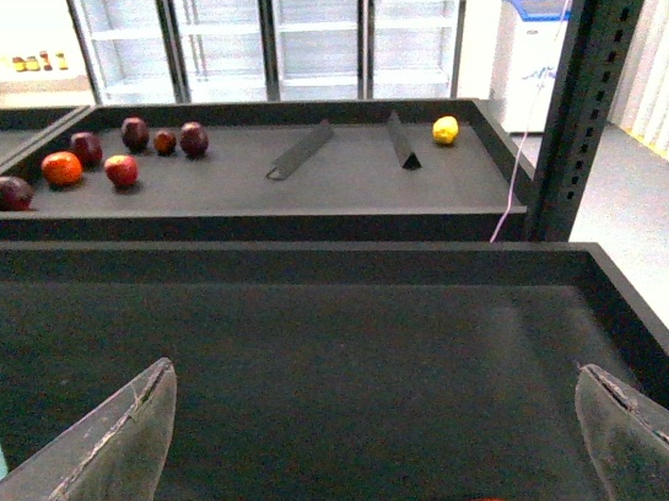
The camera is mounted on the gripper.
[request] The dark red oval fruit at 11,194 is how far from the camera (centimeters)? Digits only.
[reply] 94.9
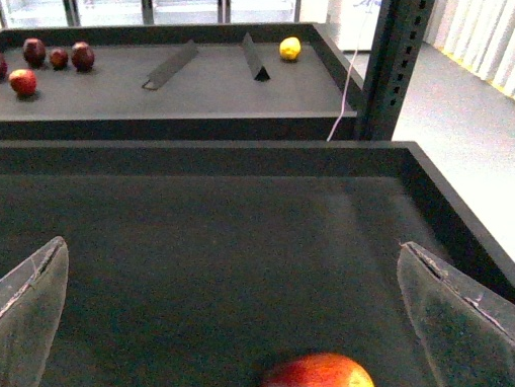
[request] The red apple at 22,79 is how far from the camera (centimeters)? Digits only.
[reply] 105.3
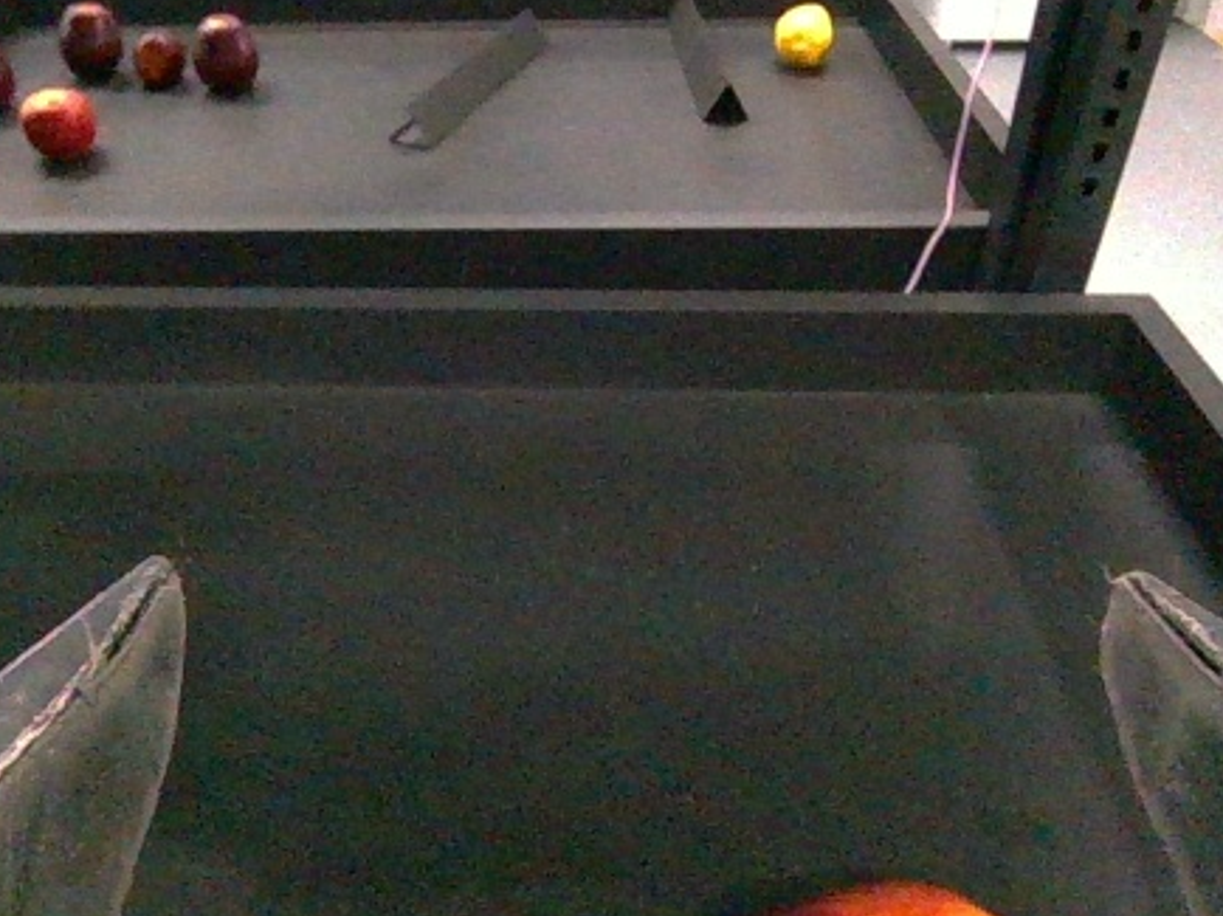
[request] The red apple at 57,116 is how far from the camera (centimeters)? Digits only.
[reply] 105.2
